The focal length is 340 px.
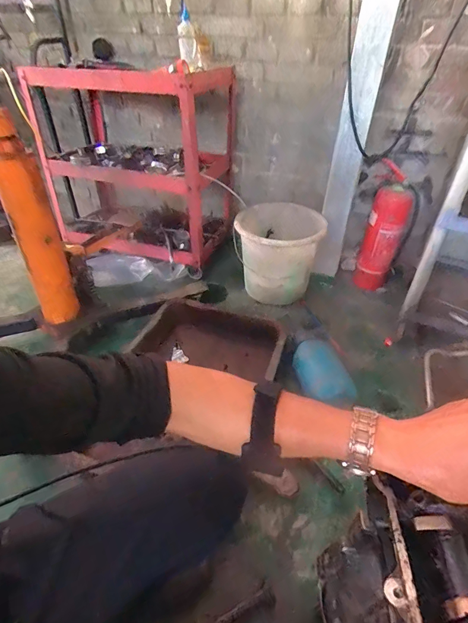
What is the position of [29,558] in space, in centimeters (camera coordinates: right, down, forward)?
(-22.9, 27.8, 38.5)

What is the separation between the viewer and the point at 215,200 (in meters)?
1.529

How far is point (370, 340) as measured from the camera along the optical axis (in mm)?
1199

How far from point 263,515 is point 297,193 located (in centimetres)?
127.2

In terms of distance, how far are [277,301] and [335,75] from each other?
82.6cm

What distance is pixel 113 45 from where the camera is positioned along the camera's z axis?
4.545ft

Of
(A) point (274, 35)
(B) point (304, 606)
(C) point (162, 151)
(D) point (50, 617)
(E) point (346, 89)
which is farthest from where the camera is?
(C) point (162, 151)

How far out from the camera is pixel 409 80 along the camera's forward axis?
44.58 inches

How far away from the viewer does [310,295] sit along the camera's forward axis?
1355 millimetres

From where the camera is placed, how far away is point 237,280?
4.477ft

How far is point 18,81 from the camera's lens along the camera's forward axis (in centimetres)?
110.8

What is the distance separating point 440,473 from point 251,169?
5.111ft

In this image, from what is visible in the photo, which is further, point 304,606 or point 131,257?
point 131,257

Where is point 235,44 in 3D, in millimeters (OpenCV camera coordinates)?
(5, -946, 1212)

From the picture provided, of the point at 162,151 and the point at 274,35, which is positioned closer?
the point at 274,35

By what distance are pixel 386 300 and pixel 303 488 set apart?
0.951m

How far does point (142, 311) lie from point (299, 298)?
1.959 feet

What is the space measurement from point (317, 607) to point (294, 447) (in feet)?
1.752

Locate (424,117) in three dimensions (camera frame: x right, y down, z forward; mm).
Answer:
(650, -664, 1170)

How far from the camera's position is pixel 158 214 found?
156.6 cm

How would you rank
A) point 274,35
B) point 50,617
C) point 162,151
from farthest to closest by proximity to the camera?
point 162,151, point 274,35, point 50,617

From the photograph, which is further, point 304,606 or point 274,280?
point 274,280

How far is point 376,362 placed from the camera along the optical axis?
45.93 inches
